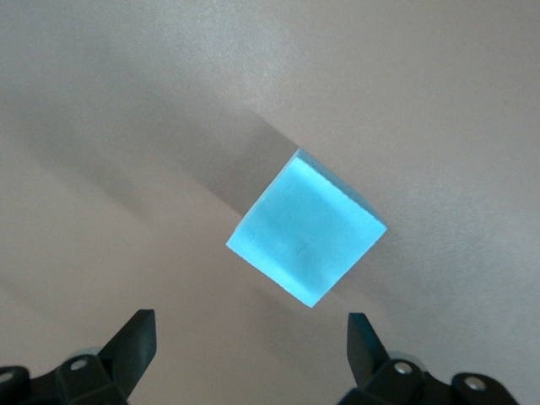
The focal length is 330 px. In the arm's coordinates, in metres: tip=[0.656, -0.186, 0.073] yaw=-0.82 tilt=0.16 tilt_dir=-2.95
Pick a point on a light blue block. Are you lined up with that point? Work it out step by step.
Light blue block: pixel (310, 227)
Where the gripper would land: (267, 267)
Error right in the picture ≈ 0.029 m
Error up in the picture ≈ 0.048 m
Picture right, in the arm's axes = (cos(yaw), sin(yaw)) = (cos(-0.82), sin(-0.82)) = (0.682, -0.731)
Picture up, in the arm's axes = (-sin(yaw), cos(yaw)) = (0.731, 0.682)
Move = error right * picture right + error up * picture up = 0.029 * (0.682, -0.731) + 0.048 * (0.731, 0.682) = (0.055, 0.012) m
Target = tip + move = (0.656, -0.186) + (0.055, 0.012) = (0.711, -0.174) m
Length of the move = sqrt(0.055^2 + 0.012^2) = 0.056 m
Lined up (within 0.02 m)? 0.056 >= 0.02, so no
